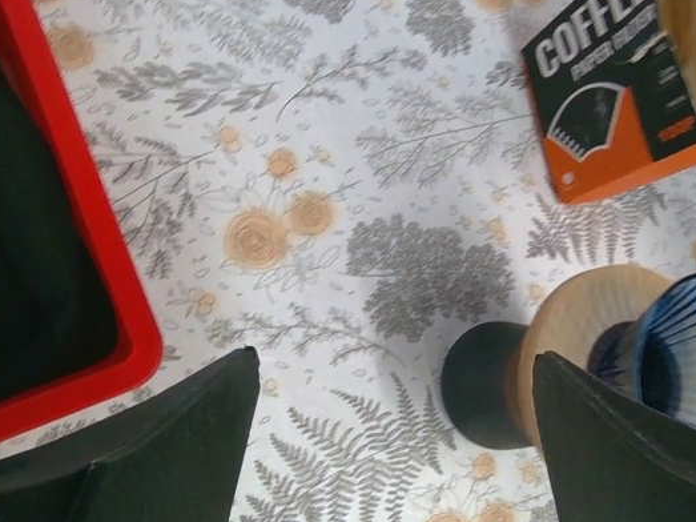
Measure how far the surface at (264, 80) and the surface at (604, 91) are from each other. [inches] 9.2 inches
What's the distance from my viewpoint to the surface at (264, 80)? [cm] 39.9 centimeters
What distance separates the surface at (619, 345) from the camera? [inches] 9.6 inches
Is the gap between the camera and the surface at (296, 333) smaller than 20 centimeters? No
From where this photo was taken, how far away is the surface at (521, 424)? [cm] 26.7 centimeters
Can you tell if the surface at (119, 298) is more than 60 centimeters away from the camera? No
